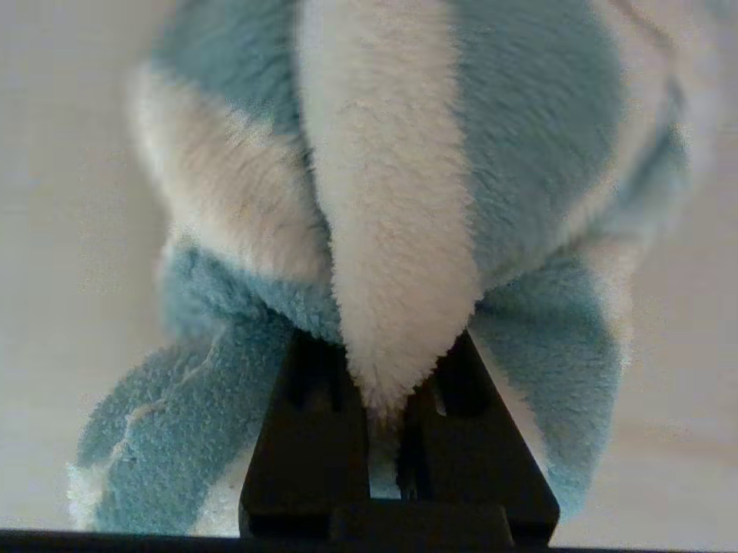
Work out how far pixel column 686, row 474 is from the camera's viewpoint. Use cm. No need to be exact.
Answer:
22
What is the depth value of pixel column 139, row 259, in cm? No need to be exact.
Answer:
18
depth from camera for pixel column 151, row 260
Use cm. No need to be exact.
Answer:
18
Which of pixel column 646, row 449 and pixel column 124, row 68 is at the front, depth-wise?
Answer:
pixel column 124, row 68
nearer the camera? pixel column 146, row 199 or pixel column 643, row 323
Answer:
pixel column 146, row 199
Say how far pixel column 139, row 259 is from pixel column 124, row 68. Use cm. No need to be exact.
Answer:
7
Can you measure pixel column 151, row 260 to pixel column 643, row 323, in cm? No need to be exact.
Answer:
19
